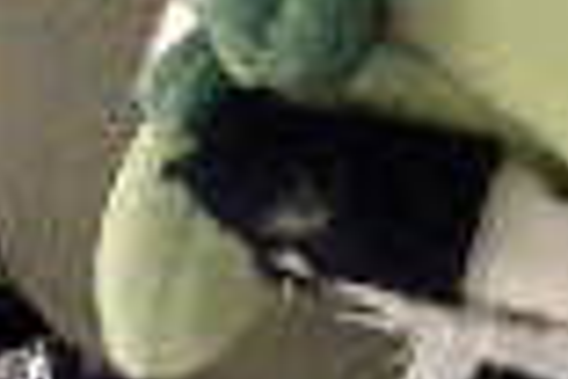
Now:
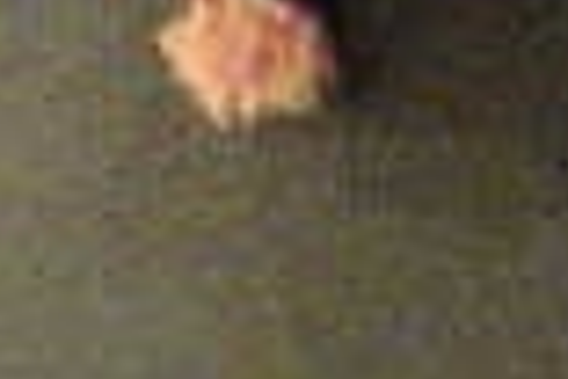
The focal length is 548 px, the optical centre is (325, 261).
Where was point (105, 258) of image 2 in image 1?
out of view
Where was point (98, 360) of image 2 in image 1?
out of view
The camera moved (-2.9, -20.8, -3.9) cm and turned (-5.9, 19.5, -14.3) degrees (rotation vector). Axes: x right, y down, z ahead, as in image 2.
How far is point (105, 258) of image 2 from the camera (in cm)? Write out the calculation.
In image 1: out of view, so can't triangulate
Depth ≈ 14.5 cm
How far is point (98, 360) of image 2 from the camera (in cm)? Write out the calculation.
In image 1: out of view, so can't triangulate
Depth ≈ 15.6 cm
